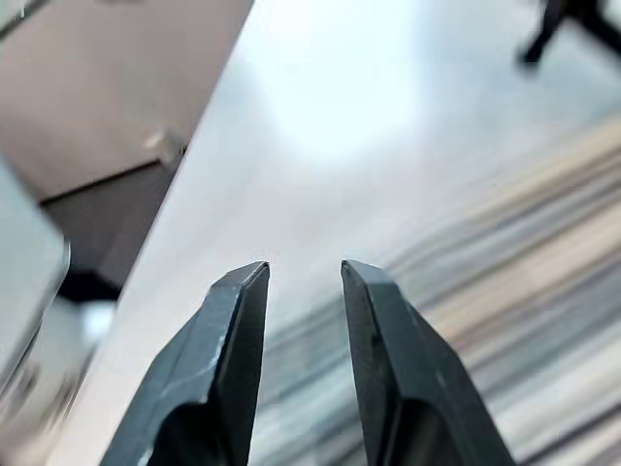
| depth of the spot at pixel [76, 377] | 18.4 centimeters. |
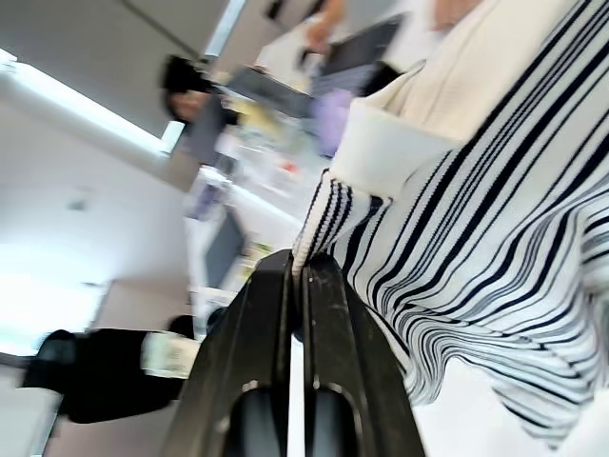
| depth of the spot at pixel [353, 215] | 7.7 centimeters. |
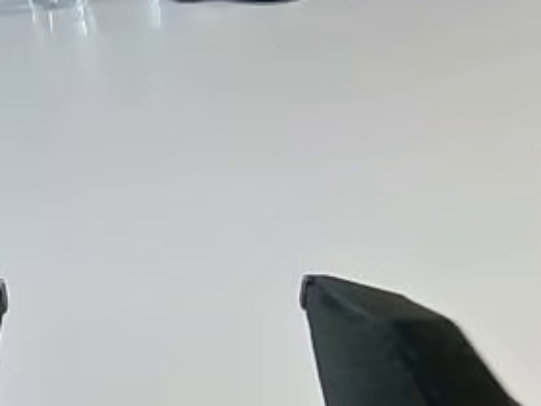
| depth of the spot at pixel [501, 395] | 6.6 centimeters. |
